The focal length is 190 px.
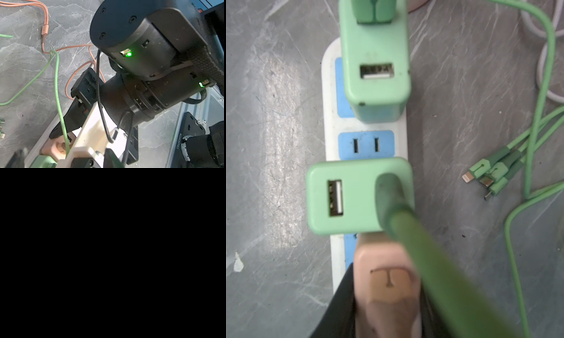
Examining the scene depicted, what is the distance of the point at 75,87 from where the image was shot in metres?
0.213

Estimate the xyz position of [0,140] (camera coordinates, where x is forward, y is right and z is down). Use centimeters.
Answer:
(27.8, -17.3, 8.3)

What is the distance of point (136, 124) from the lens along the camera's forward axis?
23.1cm

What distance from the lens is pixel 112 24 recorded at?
153 mm

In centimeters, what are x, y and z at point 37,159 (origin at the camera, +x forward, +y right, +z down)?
(25.8, -10.2, 9.6)

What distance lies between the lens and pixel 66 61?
40.4 centimetres

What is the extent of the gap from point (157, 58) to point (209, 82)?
6.4 centimetres

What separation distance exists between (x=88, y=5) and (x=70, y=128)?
0.384 meters

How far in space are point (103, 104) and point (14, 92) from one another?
183 millimetres

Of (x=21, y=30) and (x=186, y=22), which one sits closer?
(x=186, y=22)

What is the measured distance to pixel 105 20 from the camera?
0.526 feet

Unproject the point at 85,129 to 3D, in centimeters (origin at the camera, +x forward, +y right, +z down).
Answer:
(19.4, -2.8, 4.1)

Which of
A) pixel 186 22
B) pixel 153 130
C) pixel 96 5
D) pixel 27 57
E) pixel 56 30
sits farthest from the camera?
pixel 96 5

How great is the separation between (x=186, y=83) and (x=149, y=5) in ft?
0.291

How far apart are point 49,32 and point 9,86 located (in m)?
0.154

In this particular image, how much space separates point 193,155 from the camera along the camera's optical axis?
0.509 m

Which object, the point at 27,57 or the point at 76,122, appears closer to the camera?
the point at 76,122

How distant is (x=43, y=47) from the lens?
0.375 metres

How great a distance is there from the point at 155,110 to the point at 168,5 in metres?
0.114

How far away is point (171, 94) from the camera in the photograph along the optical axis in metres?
0.207

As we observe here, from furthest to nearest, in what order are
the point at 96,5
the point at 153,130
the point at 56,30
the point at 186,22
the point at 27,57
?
the point at 96,5 → the point at 153,130 → the point at 56,30 → the point at 27,57 → the point at 186,22

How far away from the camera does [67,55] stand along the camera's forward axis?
1.353 ft

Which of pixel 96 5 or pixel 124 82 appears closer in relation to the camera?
pixel 124 82
